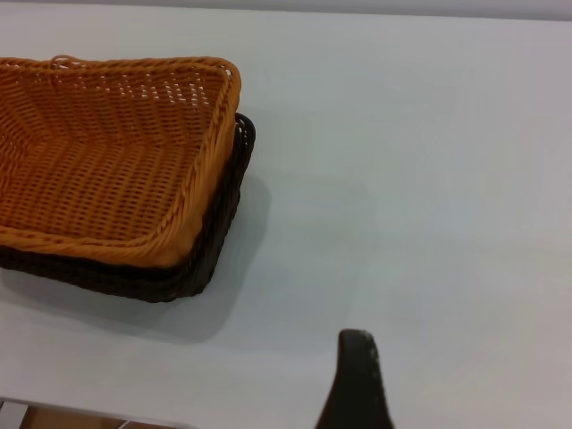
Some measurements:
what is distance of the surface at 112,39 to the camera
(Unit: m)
0.717 m
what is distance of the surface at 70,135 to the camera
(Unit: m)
0.579 m
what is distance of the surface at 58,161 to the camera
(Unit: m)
0.566 m
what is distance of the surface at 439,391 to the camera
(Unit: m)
0.451 m
